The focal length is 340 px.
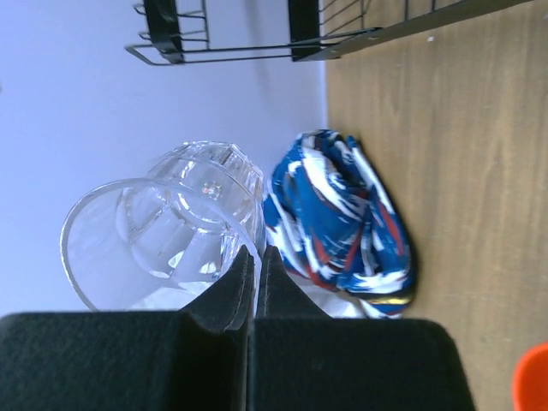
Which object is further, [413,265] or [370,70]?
[370,70]

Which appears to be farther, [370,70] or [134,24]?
[134,24]

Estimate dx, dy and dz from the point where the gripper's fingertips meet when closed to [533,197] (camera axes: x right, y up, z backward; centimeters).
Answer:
(18.6, 2.7, -8.2)

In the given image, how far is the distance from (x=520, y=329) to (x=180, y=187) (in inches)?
11.18

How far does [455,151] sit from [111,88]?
51.8 cm

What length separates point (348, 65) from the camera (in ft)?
1.601

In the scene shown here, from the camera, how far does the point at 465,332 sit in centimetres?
32.4

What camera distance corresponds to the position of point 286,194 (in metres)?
0.567

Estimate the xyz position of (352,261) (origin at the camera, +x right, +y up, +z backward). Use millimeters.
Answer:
(109, -75, -481)

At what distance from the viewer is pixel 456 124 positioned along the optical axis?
0.961 feet

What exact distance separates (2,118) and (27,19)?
0.511 ft

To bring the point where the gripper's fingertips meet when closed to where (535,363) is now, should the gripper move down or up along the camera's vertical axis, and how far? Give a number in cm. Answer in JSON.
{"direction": "down", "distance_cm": 6.8}

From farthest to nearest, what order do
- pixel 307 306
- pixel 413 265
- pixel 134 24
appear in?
1. pixel 134 24
2. pixel 413 265
3. pixel 307 306

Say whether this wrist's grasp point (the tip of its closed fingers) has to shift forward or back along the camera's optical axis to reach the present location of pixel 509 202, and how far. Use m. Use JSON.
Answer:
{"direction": "forward", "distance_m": 0.102}

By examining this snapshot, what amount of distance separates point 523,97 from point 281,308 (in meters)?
0.245

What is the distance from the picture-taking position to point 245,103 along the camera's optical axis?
59.1 centimetres

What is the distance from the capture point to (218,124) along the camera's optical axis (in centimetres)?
59.5

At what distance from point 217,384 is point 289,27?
0.539 metres

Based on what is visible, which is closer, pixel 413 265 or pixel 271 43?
pixel 413 265

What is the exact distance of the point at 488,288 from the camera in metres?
0.285

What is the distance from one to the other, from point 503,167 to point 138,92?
1.741 feet

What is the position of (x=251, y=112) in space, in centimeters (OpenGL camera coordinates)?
(-4.4, 17.3, -59.7)

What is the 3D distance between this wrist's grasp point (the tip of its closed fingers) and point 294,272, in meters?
0.458

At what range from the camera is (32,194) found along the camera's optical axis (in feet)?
1.864

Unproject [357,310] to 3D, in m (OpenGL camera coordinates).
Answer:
(0.117, -0.145, -0.482)

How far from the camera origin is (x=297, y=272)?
0.585 m

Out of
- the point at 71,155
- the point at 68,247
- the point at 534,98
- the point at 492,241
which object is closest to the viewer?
the point at 68,247
